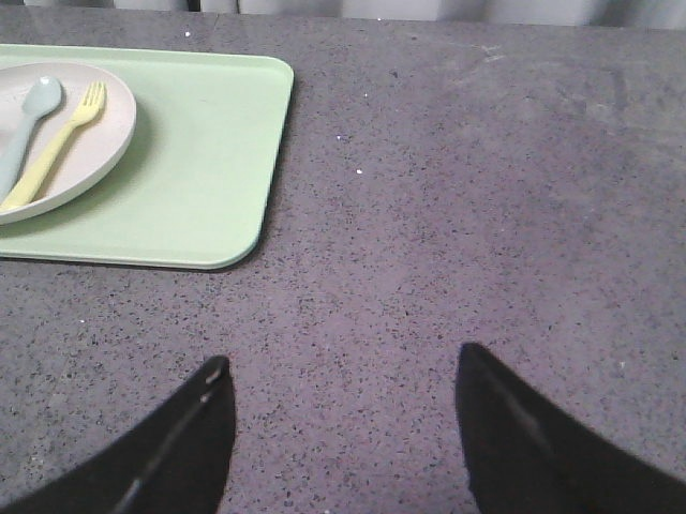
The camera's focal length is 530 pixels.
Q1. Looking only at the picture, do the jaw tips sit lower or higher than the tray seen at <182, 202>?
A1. lower

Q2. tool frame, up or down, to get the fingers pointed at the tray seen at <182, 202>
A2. down

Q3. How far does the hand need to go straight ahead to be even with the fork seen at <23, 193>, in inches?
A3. 11.8in

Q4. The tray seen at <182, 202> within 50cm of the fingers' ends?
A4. yes

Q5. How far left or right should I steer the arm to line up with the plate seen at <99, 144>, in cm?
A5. left by 21.4cm

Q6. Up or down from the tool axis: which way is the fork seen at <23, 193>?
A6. down

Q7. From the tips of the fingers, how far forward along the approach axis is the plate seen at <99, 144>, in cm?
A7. 36.3cm

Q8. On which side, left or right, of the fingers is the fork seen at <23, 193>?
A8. left

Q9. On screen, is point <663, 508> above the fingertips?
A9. no

